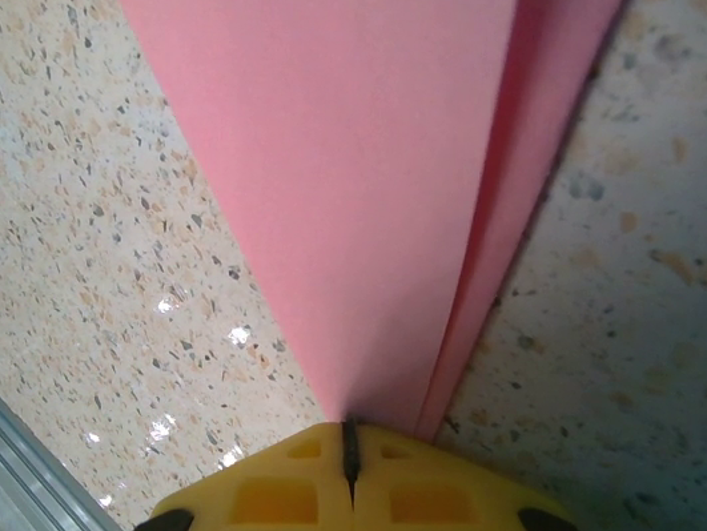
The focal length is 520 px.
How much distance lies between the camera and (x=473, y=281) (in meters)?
0.068

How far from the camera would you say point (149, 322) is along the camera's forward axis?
125 mm

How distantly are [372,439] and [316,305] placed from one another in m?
0.023

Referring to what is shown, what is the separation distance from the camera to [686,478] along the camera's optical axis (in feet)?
0.200

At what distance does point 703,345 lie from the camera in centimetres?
5.5

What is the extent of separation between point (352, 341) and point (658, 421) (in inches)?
1.70

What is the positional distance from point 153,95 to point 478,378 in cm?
7.4

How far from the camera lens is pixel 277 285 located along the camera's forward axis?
3.59 inches

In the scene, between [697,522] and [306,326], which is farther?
[306,326]

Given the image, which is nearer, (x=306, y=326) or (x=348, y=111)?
(x=348, y=111)

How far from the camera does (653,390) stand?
0.196ft

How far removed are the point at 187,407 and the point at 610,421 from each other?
0.099 meters

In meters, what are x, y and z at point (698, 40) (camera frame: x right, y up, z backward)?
(0.031, 0.020, -0.046)

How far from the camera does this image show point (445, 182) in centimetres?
6.5

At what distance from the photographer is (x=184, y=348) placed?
11.9 centimetres

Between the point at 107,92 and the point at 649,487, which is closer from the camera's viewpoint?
the point at 649,487

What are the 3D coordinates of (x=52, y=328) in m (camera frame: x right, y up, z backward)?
(-0.096, -0.020, -0.164)

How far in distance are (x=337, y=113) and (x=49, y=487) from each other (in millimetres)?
248

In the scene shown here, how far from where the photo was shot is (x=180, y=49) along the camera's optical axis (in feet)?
0.279

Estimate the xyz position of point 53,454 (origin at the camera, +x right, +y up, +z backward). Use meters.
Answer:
(-0.124, -0.078, -0.214)

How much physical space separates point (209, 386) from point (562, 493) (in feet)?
0.253
